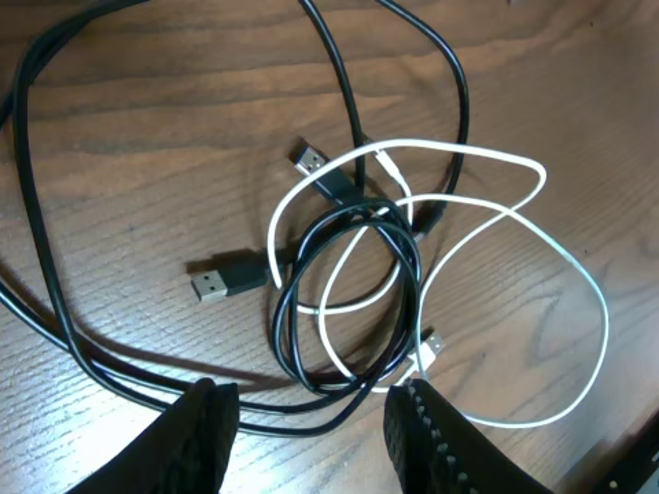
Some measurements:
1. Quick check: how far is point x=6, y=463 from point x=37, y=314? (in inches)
2.4 in.
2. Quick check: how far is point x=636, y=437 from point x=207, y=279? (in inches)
18.9 in.
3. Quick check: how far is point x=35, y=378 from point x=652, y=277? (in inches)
19.8 in.
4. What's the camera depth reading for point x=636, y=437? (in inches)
18.1 in.
